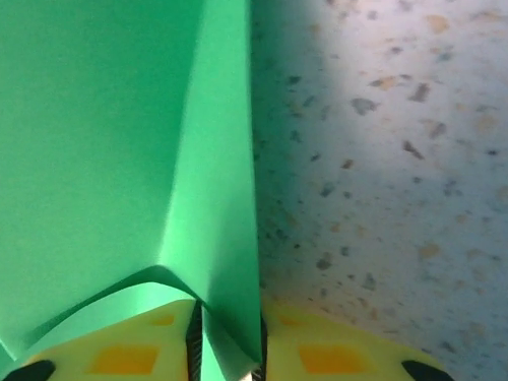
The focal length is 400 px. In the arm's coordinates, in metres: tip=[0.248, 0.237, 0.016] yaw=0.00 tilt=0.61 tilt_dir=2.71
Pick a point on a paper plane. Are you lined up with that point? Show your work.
Paper plane: at (76, 97)
Going straight down, the gripper lands at: (225, 319)
Gap right in the image: about -0.023 m
Gap up in the image: about 0.051 m
Image right, in the arm's axes = (cos(yaw), sin(yaw)) = (cos(0.00), sin(0.00)) = (1.000, 0.000)
Image up, in the arm's axes = (-sin(yaw), cos(yaw)) = (0.000, 1.000)
Move = gap right * image right + gap up * image up = -0.023 * (1.000, 0.000) + 0.051 * (0.000, 1.000) = (-0.023, 0.051) m
New position = tip + move = (0.248, 0.237) + (-0.023, 0.051) = (0.225, 0.288) m
Distance to move = sqrt((-0.023)^2 + 0.051^2) = 0.056 m
Lined up (within 0.02 m)? 0.056 >= 0.02, so no
